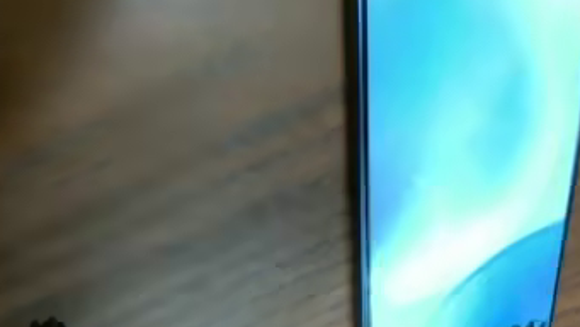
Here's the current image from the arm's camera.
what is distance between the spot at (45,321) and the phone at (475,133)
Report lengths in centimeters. 11.9 cm.
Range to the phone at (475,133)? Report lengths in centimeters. 14.7 cm.
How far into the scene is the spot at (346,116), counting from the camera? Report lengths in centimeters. 14.3 cm.
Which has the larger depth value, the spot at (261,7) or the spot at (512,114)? The spot at (512,114).
